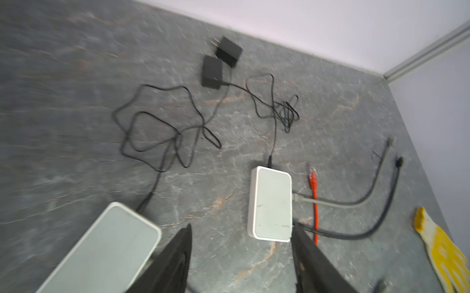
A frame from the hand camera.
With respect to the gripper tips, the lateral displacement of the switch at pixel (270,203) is 5.6 cm right.
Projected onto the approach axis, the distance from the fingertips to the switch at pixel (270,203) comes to 13.9 cm.
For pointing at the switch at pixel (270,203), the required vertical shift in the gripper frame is down.
